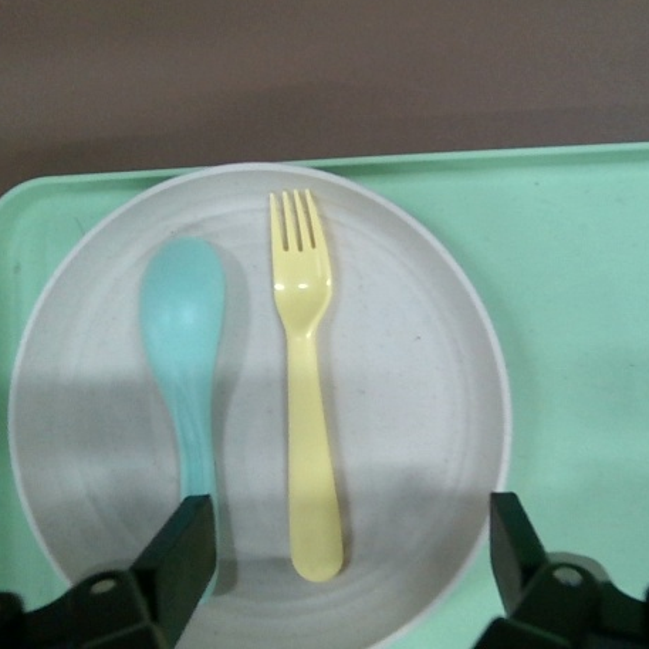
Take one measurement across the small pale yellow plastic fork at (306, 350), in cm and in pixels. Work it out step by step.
True size ≈ 15.6 cm
Edges: (298, 190), (318, 580)
Size in pixels = √((318 - 298)² + (580 - 190)²) = 391 px
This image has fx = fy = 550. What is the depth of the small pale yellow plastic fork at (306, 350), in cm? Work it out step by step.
Distance = focal length · true size / size in pixels = 550 · 15.6 / 391 = 21.9 cm
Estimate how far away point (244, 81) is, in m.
0.242
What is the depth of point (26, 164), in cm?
24.8
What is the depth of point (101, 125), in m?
0.246
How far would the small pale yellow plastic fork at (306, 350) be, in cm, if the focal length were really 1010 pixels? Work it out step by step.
Distance = focal length · true size / size in pixels = 1010 · 15.6 / 391 = 40.3 cm
